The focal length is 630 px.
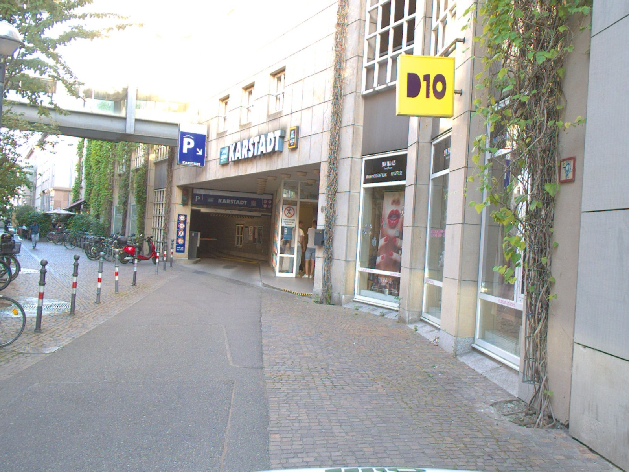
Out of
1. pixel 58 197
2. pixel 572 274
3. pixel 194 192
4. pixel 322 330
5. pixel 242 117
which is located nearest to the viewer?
pixel 572 274

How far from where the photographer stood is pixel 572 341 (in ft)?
17.7

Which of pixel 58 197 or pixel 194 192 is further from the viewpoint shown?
pixel 58 197

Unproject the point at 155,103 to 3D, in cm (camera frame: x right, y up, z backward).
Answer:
(-673, 534, -2715)

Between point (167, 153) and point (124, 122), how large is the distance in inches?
252

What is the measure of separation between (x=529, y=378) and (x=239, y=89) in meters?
17.4

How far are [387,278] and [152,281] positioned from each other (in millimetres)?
8574

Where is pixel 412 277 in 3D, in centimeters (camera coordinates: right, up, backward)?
(182, -73, -1166)

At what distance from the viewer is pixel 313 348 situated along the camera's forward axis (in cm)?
866

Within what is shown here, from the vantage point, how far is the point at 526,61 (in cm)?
565

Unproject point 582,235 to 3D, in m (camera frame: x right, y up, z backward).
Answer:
(2.28, 0.00, -5.30)

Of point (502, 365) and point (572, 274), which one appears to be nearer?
point (572, 274)

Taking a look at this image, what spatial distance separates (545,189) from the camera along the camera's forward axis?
228 inches

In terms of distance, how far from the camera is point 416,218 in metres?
11.7

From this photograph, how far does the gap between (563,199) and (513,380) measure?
7.27ft

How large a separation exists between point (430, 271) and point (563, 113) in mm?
6076

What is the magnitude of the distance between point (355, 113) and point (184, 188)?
608 inches

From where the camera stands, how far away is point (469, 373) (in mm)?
8170

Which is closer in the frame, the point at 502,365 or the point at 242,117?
the point at 502,365

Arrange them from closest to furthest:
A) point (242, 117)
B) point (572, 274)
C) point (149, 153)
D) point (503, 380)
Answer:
point (572, 274)
point (503, 380)
point (242, 117)
point (149, 153)

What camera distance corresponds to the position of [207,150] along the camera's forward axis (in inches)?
959

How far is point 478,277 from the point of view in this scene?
28.5 ft

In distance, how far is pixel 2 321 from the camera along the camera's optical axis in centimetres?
841
